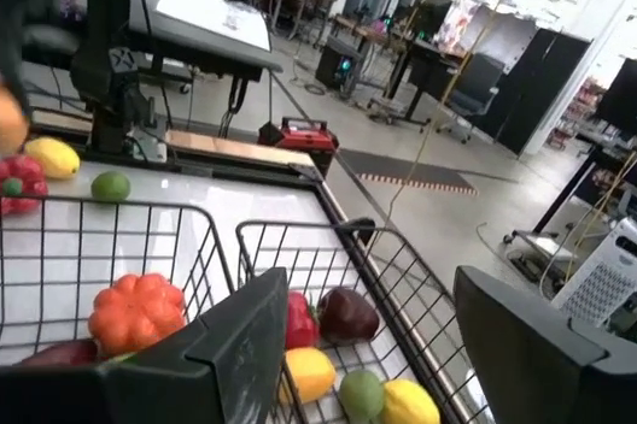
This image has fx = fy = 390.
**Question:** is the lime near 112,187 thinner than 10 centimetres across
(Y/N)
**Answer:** Y

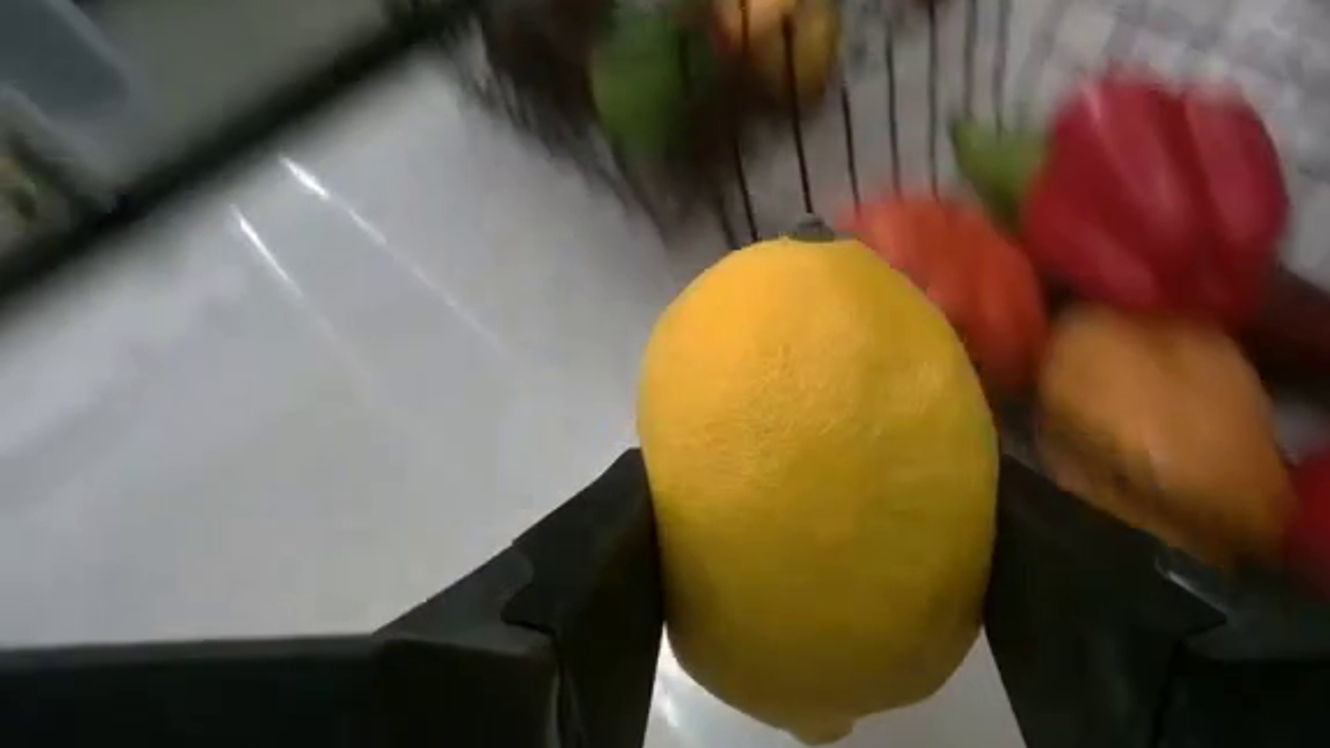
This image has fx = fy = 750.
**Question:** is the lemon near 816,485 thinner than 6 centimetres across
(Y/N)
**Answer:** Y

